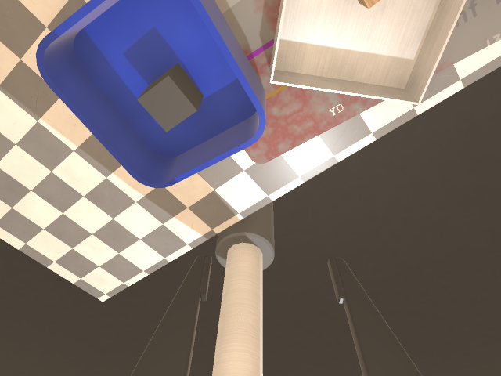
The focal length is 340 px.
Fingertips to the block located at [171, 98]: how far (cm)? 24.8 centimetres
Forward distance along the gripper's pointing direction, fingertips to the point at [221, 367] (cm)? 8.4 centimetres
how far is the bin located at [134, 57] off the gripper centerline, left or right (cm)? left 13.5 centimetres
Before grasping the point at [136, 70], does the gripper need to go left? (Y/N) Y
If the gripper moves 19 centimetres in the direction it points, is it still short of the bin located at [134, 57], or not? (Y/N) Y
